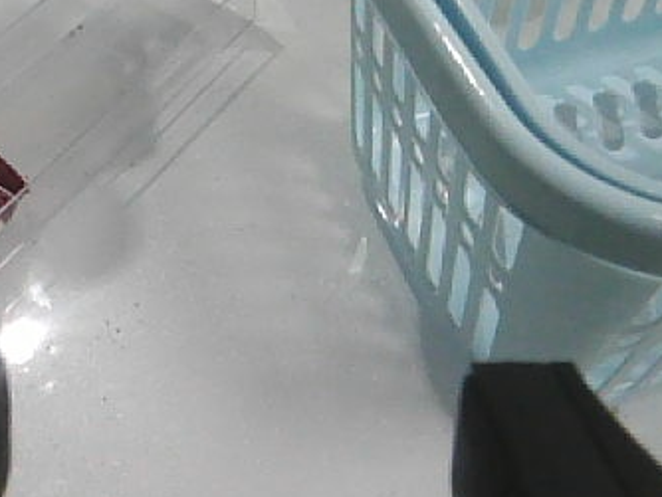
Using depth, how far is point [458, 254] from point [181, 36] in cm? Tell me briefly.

22.8 centimetres or so.

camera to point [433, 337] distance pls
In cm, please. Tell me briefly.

42.0 centimetres or so.

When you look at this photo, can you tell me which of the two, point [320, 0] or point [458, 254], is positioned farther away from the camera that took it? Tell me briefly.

Point [320, 0], it's more distant.

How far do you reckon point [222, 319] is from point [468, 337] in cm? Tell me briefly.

approx 10.5 centimetres

